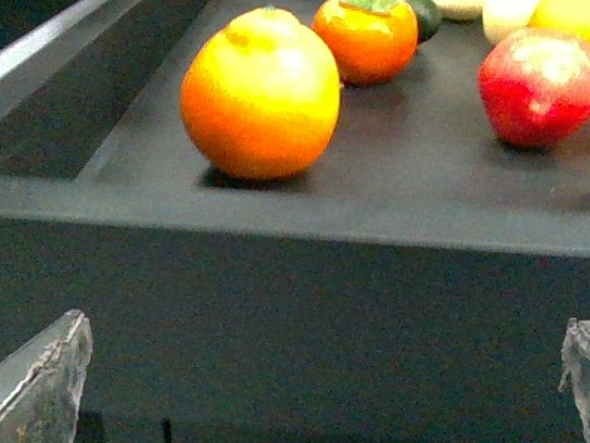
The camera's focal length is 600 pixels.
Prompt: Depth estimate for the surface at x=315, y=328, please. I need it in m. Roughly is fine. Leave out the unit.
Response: 0.19

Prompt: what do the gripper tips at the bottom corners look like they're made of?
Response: clear, scuffed plastic or tape

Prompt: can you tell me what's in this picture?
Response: a dark tray or drawer holds several colorful fruits, including an orange one with a bump on top and a red one, with the tips of a gripper showing at the bottom corners.

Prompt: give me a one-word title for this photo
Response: fruit

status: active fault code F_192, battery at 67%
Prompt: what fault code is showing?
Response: the fault code is F_192.

